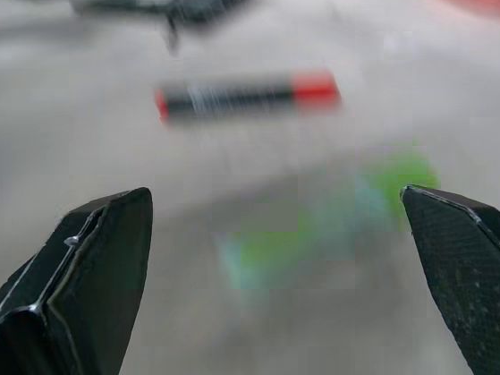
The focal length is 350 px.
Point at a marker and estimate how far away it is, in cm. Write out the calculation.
Location: (305, 90)
Edge pixels: (157, 103), (338, 88)
Apparent span = √((338 - 157)² + (103 - 88)²) = 182 px
True span ≈ 12.5 cm
Depth = focal length · true span / apparent span = 350 · 12.5 / 182 = 24.0 cm
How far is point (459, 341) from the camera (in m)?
0.073
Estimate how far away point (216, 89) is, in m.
0.234
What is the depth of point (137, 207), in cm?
8.8
